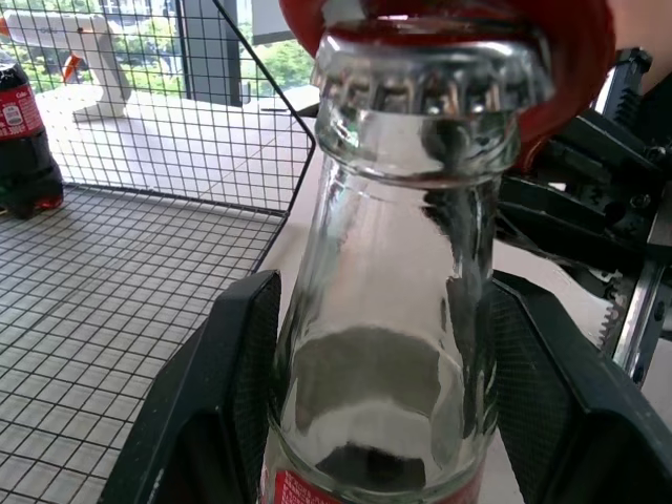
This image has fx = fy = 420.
The extra depth of point <45, 214> over point <158, 307> is 0.082 m.
Looking through the camera, point <85, 445> is about 0.182 m away.
The camera is separated from point <671, 244> by 0.106 m.
Going straight from point <671, 244> to point <135, 112> covers 0.616 m.
From where the picture was taken, point <135, 112> is about 0.566 m away.
The distance between the camera and point <217, 214> comes out to 0.352 m.
Along the camera's viewing axis, point <463, 159> is 0.066 m out.
